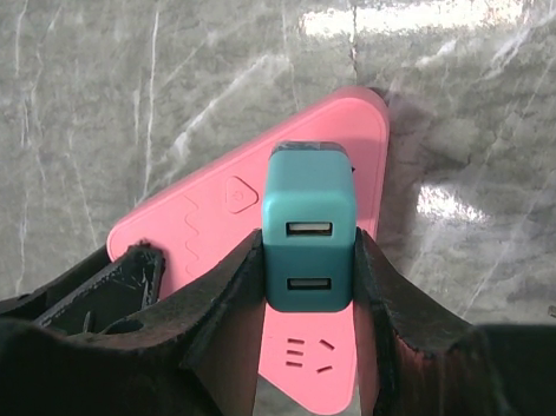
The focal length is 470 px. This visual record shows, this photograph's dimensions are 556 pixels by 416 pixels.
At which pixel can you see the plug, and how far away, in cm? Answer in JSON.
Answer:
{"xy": [308, 206], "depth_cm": 12.4}

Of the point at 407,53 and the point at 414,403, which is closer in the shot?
the point at 414,403

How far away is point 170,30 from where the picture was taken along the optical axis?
25.5 centimetres

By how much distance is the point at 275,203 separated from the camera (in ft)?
0.408

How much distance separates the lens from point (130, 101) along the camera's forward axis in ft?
0.956

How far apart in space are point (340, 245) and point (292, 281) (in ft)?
0.090

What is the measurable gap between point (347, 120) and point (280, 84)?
0.208 ft

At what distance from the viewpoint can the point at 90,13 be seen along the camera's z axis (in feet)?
0.954

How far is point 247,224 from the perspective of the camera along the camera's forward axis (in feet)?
0.632

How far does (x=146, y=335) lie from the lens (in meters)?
0.076

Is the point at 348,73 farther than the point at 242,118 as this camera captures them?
No

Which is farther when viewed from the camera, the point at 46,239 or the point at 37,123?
the point at 46,239

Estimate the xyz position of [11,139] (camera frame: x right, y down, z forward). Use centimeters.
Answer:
(-21.1, -5.5, 38.9)

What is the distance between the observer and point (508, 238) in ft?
0.590

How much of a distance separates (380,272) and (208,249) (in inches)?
4.52

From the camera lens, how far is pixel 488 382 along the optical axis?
3.2 cm

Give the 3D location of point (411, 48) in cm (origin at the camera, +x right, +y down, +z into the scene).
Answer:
(5.4, -6.5, 18.2)

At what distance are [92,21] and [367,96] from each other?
0.202m
